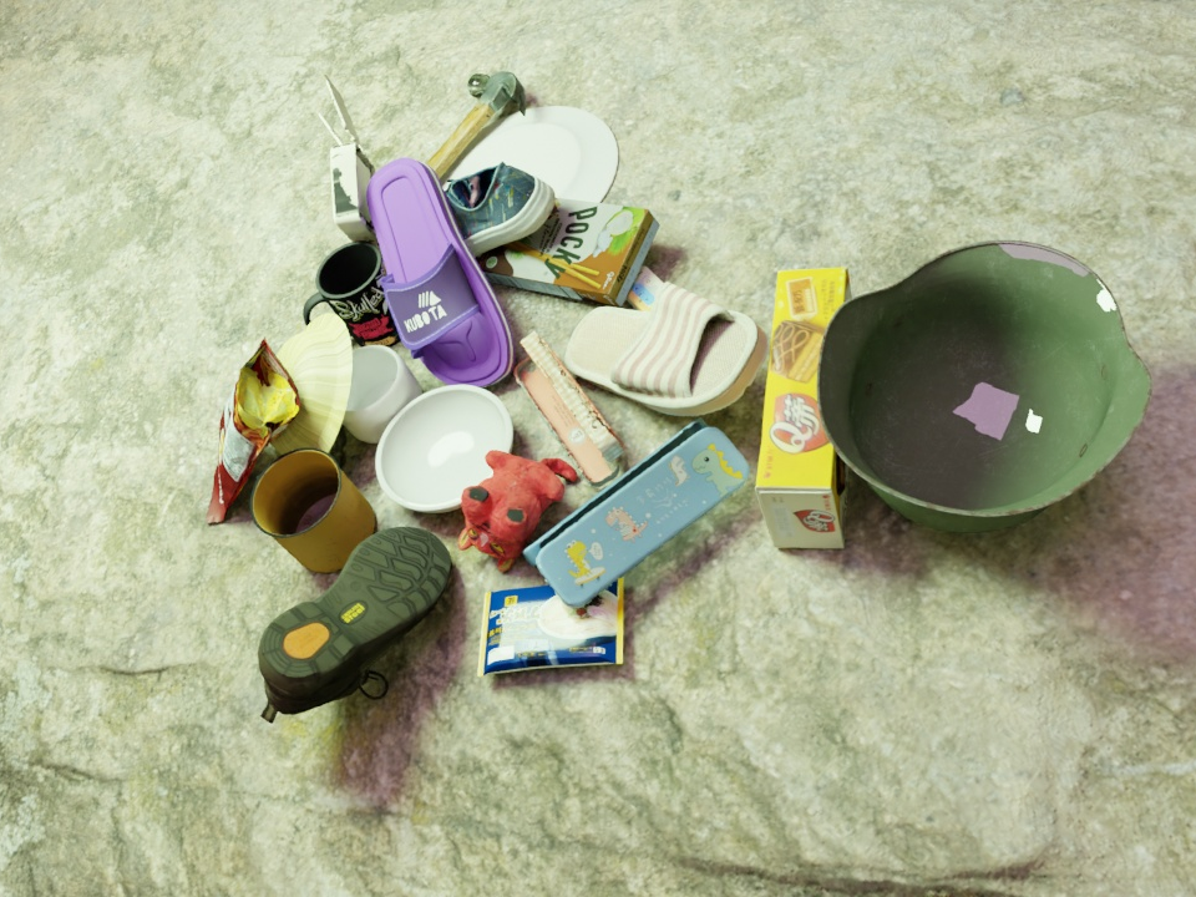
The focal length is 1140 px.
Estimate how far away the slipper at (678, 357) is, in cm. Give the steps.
Opposite edges: (584, 316), (749, 386)
Real size parallel to the image plane ≈ 17.0 cm
Size in the image = √((749 − 584)² + (386 − 316)²) = 179 px
Depth = focal length × real size ÷ size in the image = 1140 × 17.0 ÷ 179 = 108.3 cm
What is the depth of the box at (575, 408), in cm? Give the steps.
Opposite edges: (521, 340), (614, 477)
Real size parallel to the image plane ≈ 16.5 cm
Size in the image = √((614 − 521)² + (477 − 340)²) = 166 px
Depth = focal length × real size ÷ size in the image = 1140 × 16.5 ÷ 166 = 113.3 cm
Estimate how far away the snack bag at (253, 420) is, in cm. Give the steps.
Opposite edges: (296, 387), (206, 518)
Real size parallel to the image plane ≈ 17.1 cm
Size in the image = √((296 − 206)² + (518 − 387)²) = 159 px
Depth = focal length × real size ÷ size in the image = 1140 × 17.1 ÷ 159 = 122.6 cm
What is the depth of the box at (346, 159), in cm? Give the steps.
Opposite edges: (327, 76), (350, 239)
Real size parallel to the image plane ≈ 18.9 cm
Size in the image = √((350 − 327)² + (239 − 76)²) = 165 px
Depth = focal length × real size ÷ size in the image = 1140 × 18.9 ÷ 165 = 130.6 cm
